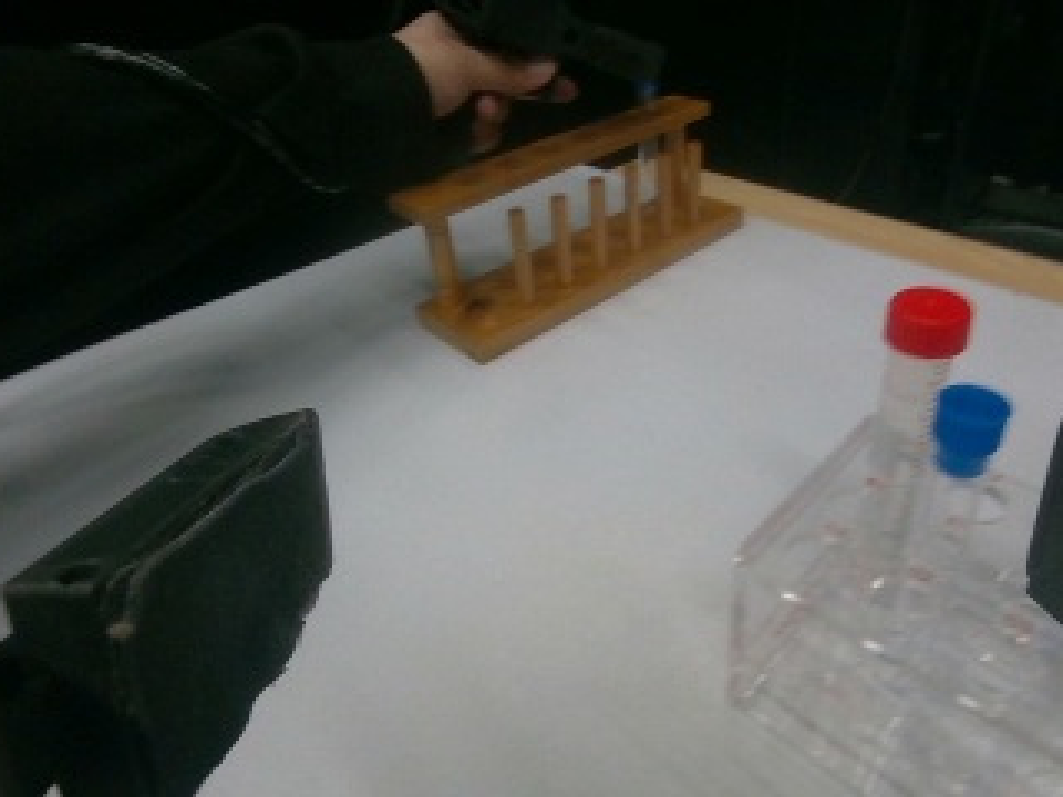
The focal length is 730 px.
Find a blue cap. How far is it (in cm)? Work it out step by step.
Position in the image: (974, 406)
Edges: (965, 477), (977, 385)
Span in pixels = sqrt((977 - 965)**2 + (477 - 385)**2) = 93 px
True span ~ 2.2 cm
Distance = focal length * true span / span in pixels = 730 * 2.2 / 93 = 17.3 cm
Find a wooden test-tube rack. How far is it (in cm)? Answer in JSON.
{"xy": [489, 310], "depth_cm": 43.0}
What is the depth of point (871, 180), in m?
1.570
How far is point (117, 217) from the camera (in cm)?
30.0
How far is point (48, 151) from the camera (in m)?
0.278
